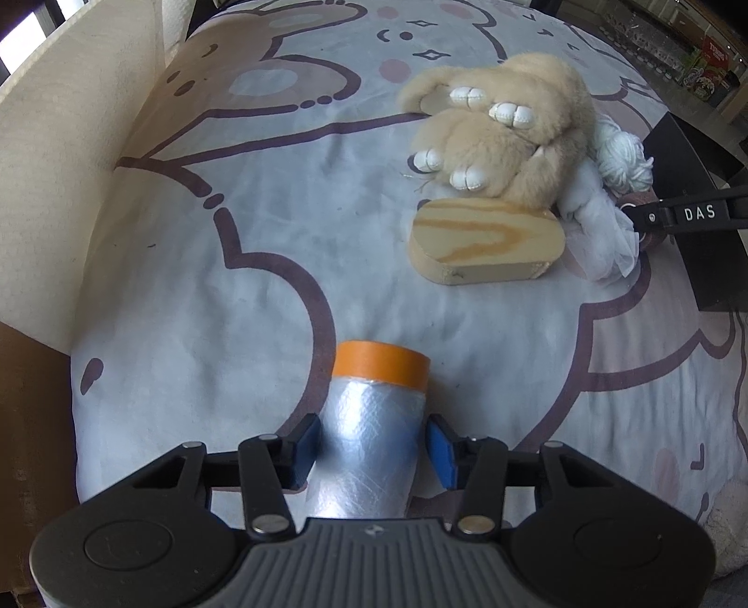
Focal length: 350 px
From the camera's viewpoint, on which side of the orange-capped plastic roll is the tan plush bear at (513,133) not located: right or left? Answer in JSON.
=> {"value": "left"}
Scanning the image right to left, which of the orange-capped plastic roll or the tan plush bear would the arm reach last? Answer in JSON.
=> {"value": "the orange-capped plastic roll"}
If the robot kept only the right half of the image, would the part of the cartoon-print cloth at (253,228) still be visible? Answer in JSON.
=> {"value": "no"}
Nudging the cartoon-print cloth at (253,228) so it sits further from the image's vertical centre line means moving it which way, right or left? Answer in JSON.
=> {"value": "left"}
Set down on a tray, which would leave less free space on it, the orange-capped plastic roll or the wooden oval block at (463,241)? Answer in JSON.
=> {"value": "the wooden oval block"}
Is it a mistake to think the tan plush bear is smaller in real life than the orange-capped plastic roll? Answer in JSON.
=> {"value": "yes"}
